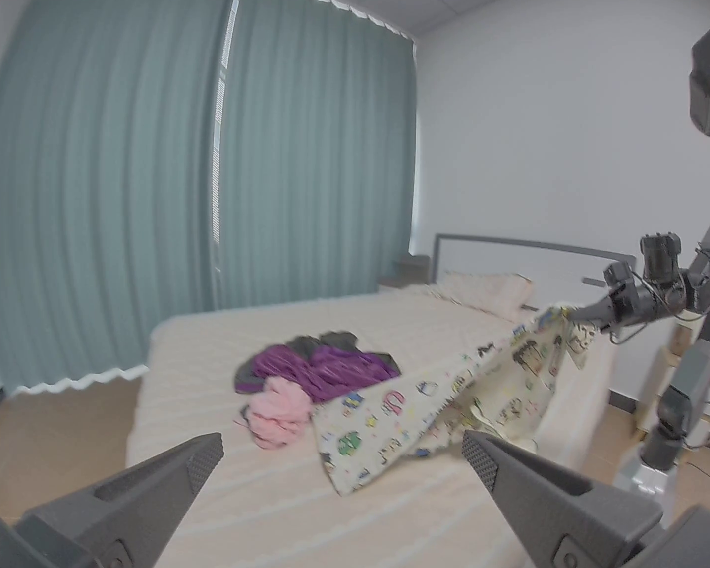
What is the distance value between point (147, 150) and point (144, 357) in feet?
4.072

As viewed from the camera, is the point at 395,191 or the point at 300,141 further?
the point at 395,191

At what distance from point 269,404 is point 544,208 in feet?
5.895

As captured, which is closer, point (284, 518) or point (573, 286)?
point (284, 518)

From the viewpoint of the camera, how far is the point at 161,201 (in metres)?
1.207

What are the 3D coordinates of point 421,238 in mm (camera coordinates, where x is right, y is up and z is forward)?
(601, 421, 2299)

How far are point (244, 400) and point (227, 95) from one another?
169.2 centimetres

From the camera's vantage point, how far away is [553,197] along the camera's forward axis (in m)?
1.327

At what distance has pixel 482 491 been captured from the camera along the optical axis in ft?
1.041

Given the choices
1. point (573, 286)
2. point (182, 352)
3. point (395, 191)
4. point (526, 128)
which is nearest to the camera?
point (182, 352)

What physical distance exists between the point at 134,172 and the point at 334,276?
1.500 metres

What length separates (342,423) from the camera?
1.444ft

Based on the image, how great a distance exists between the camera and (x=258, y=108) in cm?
140.5

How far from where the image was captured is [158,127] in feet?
3.604

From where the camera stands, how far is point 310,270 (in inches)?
72.30

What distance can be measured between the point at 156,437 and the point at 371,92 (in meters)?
2.462

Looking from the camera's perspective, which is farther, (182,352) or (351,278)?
(351,278)

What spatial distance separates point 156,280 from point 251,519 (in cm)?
145.7

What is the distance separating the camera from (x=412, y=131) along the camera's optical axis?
7.173ft

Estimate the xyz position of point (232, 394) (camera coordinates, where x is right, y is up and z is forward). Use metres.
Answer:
(-0.310, -0.277, 0.568)

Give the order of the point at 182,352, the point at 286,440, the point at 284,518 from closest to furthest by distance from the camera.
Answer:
the point at 284,518 → the point at 286,440 → the point at 182,352

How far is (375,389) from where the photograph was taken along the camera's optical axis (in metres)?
0.455

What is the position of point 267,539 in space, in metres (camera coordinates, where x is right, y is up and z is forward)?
(-0.117, -0.348, 0.236)
